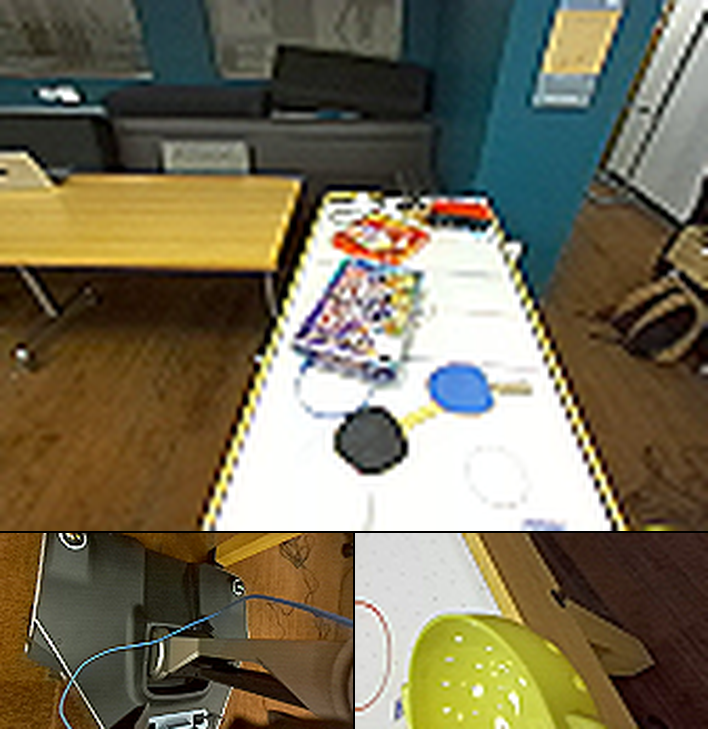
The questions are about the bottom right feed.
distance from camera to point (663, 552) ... 933 millimeters
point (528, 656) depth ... 138 millimeters
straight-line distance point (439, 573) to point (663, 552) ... 795 millimeters
